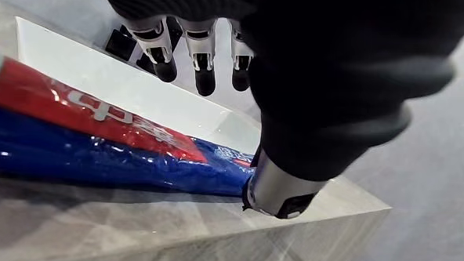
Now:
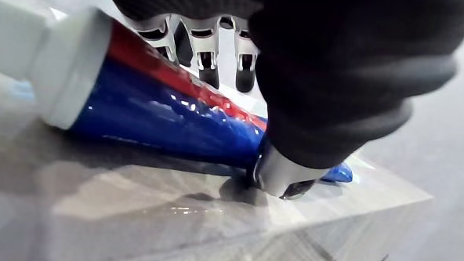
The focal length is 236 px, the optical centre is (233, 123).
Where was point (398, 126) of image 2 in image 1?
on the gripper
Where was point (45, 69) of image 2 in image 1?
out of view
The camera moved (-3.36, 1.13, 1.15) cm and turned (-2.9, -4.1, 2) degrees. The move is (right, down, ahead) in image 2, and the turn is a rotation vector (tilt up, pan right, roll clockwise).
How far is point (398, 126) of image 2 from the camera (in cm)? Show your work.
In image 1: it moves with the camera, so can't triangulate
Estimated depth ≈ 6.7 cm
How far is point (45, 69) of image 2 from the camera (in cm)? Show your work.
In image 1: out of view, so can't triangulate
Estimated depth ≈ 6.4 cm
